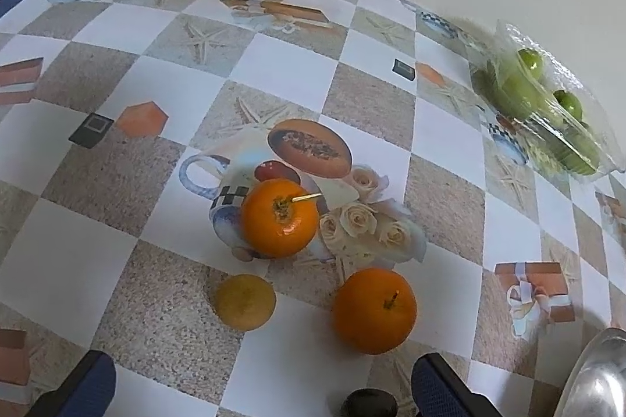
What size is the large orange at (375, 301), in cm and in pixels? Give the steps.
Real span ≈ 4.0 cm
Edge pixels: (365, 354), (382, 268)
Apparent span = √((382 − 365)² + (354 − 268)²) = 88 px
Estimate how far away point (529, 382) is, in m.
0.18
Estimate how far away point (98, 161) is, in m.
0.18
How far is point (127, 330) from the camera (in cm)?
15.7
